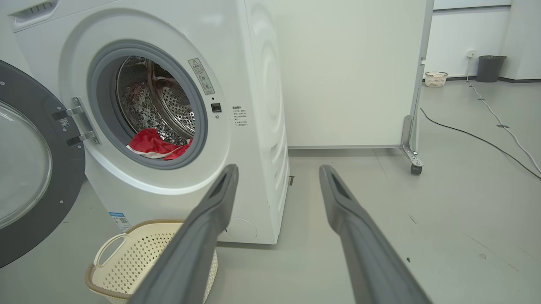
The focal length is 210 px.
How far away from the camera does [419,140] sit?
112.2 centimetres

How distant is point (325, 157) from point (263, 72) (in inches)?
27.06

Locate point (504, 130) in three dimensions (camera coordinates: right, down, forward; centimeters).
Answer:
(129.9, -11.1, 109.8)

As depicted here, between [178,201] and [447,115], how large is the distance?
169.9 centimetres

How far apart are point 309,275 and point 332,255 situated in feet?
0.297

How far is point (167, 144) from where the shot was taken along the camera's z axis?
0.621m

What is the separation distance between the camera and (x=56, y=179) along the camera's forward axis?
1.486ft

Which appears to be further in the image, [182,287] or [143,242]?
[143,242]

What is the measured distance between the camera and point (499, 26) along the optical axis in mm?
1857

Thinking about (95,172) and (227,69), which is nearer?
(227,69)

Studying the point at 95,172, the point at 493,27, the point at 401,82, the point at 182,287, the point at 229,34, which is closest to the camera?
the point at 182,287

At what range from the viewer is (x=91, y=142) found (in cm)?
55.0

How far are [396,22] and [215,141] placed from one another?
0.760 meters

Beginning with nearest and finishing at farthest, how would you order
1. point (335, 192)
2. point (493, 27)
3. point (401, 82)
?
point (335, 192) → point (401, 82) → point (493, 27)

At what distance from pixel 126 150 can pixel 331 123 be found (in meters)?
0.804

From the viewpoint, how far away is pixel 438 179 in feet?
2.692

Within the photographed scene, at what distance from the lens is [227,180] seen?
9.2 cm

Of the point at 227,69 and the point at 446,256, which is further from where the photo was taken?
the point at 446,256

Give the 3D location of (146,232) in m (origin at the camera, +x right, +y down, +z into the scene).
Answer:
(-0.353, 0.234, 0.590)

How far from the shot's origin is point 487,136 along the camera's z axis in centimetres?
107.1

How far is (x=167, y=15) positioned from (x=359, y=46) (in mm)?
695

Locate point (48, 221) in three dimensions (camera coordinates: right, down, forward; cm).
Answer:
(-49.3, 15.9, 44.3)

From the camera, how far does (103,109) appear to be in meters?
0.519
